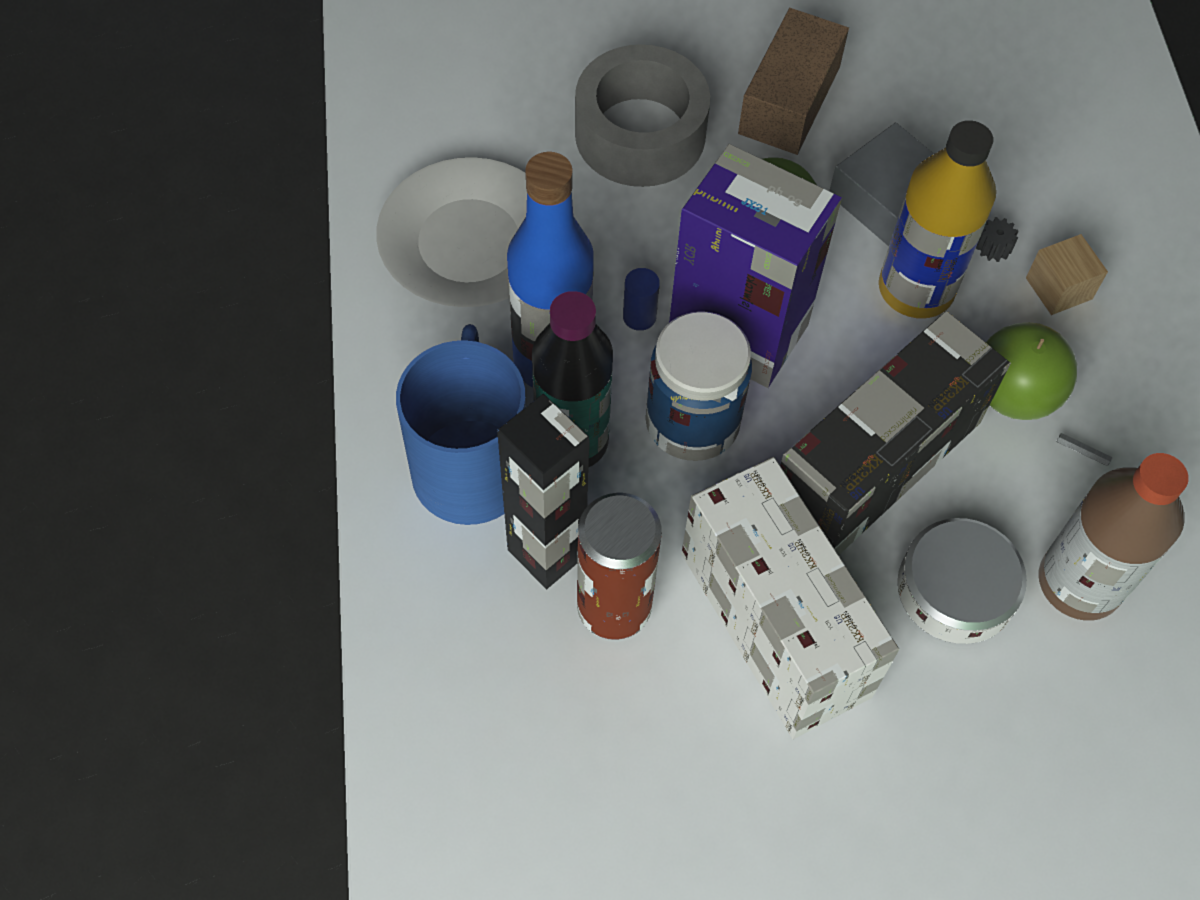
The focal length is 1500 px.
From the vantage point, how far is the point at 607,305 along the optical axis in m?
1.186

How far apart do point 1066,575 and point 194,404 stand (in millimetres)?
1340

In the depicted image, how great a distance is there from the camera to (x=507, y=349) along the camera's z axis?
1165mm

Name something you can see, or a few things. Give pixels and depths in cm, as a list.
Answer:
- cylinder (640, 299): 113.6 cm
- bottle (545, 255): 100.6 cm

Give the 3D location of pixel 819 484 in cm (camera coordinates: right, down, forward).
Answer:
(14.8, 2.3, 101.5)

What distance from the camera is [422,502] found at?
1.097 m

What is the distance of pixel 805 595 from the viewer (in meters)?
0.968

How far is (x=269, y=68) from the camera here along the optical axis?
91.35 inches

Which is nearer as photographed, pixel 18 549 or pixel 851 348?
pixel 851 348

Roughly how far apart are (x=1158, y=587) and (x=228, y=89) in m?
1.687

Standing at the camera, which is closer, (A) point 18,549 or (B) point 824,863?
(B) point 824,863

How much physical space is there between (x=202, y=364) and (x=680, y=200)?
41.02 inches

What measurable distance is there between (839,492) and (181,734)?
1.103m

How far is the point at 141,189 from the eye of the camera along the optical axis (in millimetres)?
2209

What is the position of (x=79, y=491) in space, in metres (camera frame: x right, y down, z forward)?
(-0.685, 0.055, 1.979)

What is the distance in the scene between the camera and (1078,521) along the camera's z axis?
0.999m

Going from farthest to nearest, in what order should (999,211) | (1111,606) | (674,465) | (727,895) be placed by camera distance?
(999,211) → (674,465) → (1111,606) → (727,895)

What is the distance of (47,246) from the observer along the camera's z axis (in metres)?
2.158
